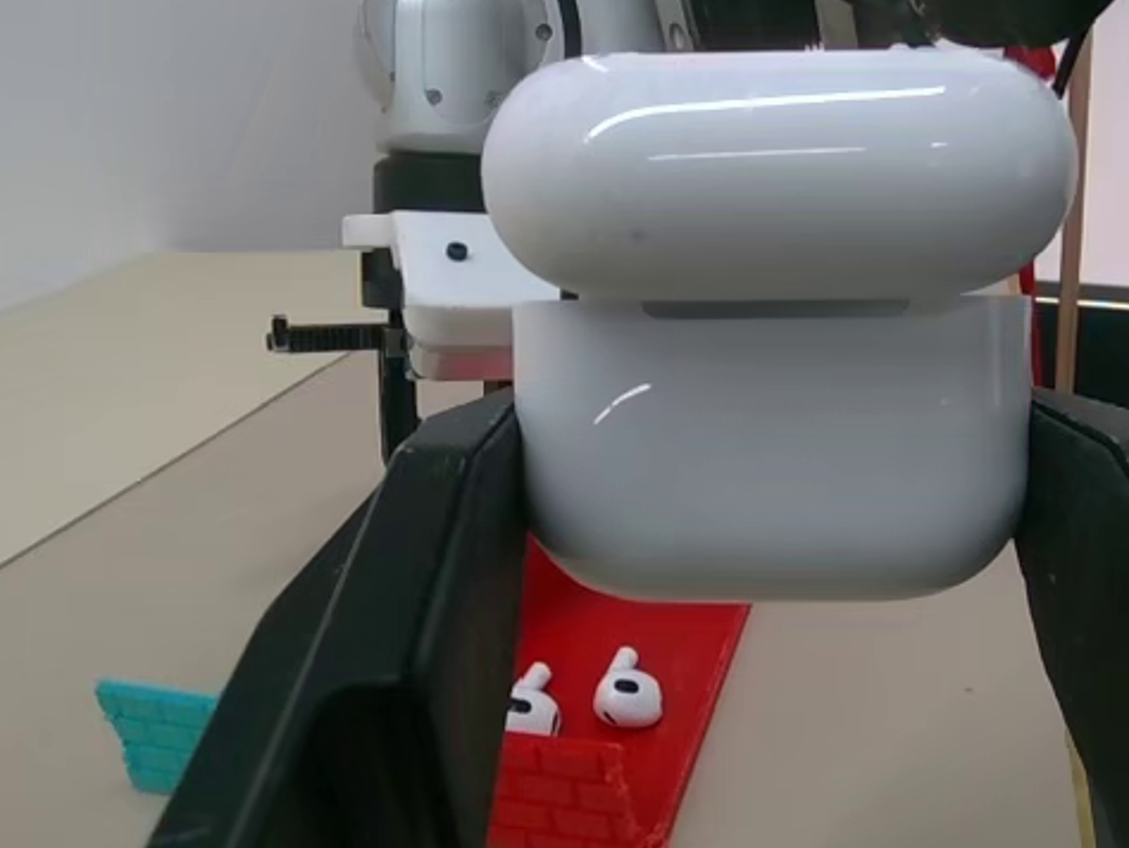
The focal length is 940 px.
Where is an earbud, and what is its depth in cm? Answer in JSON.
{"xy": [630, 699], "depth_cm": 23.5}
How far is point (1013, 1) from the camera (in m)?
0.27
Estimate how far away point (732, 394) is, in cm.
8.7
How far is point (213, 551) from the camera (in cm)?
35.6
